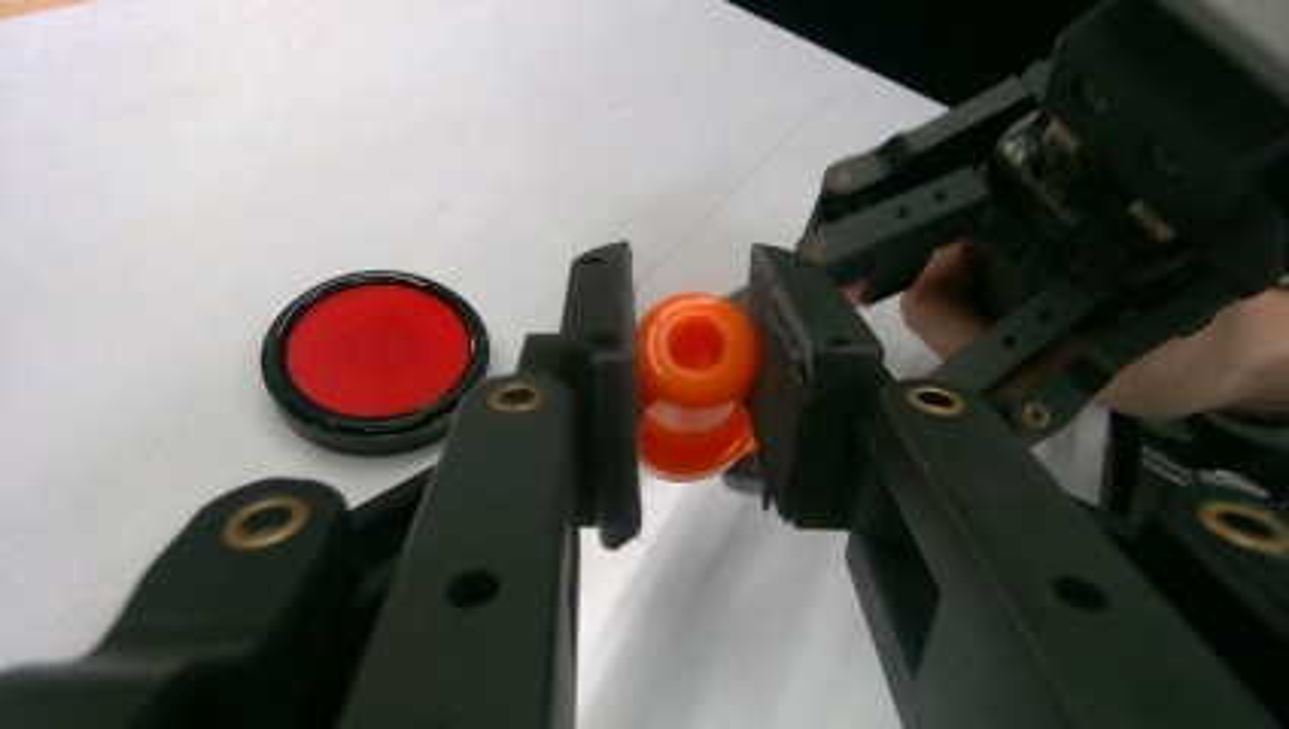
1. Would turning the camera to the left make the round black-rimmed red disc drift toward the edge of the frame?
no
2. Pulling a string tight with the small orange bottle near column 694, row 335 as the anchor and the round black-rimmed red disc as the far end, which way does it stretch in the image, left or right?
left
3. Which statement about distance from the camera is true: the small orange bottle near column 694, row 335 is nearer or the round black-rimmed red disc is nearer?
the small orange bottle is nearer
4. Pulled directly away from the camera, would the small orange bottle near column 694, row 335 lead the way ahead of the round black-rimmed red disc?
no
